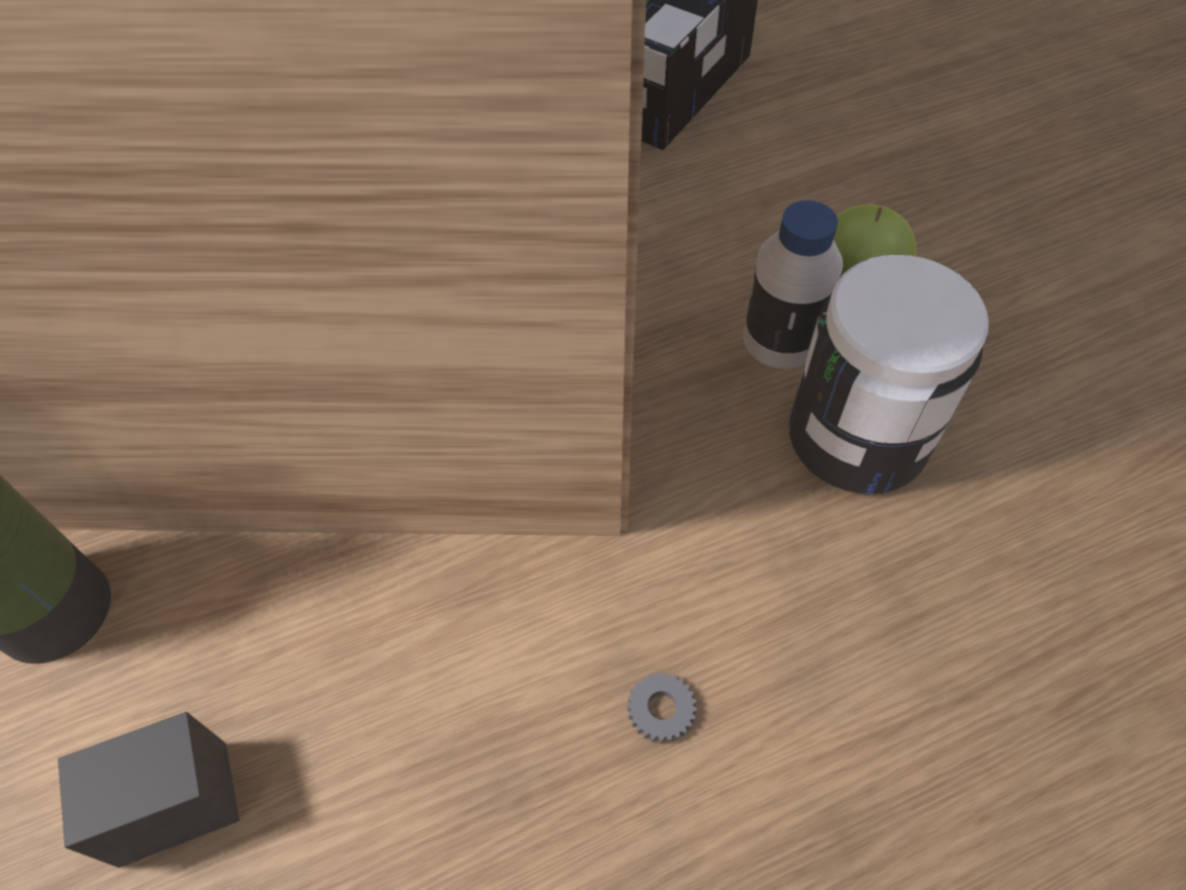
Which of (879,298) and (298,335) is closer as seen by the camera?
(298,335)

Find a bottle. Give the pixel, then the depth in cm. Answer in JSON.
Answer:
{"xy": [793, 285], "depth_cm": 52.2}

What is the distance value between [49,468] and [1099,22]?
2.736 ft

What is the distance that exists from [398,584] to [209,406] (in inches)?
5.61

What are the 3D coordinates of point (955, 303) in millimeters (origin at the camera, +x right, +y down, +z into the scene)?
(177, -69, 457)

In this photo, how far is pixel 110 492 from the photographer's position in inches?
19.30

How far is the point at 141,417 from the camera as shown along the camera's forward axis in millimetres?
430

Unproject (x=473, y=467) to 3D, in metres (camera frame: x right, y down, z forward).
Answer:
(-0.059, 0.011, 0.461)

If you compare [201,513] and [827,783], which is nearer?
[827,783]

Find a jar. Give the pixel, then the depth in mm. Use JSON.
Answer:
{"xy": [886, 372], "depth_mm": 442}

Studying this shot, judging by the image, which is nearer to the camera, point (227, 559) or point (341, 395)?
point (341, 395)

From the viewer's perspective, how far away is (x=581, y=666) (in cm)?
48.0

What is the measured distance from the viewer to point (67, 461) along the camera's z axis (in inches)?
18.27

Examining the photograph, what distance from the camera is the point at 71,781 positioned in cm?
40.2

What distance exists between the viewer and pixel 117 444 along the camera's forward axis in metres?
0.450

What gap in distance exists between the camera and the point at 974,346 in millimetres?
442

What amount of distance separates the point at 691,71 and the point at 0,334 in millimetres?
478

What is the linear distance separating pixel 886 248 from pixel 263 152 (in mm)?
390

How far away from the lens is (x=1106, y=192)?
0.662 metres
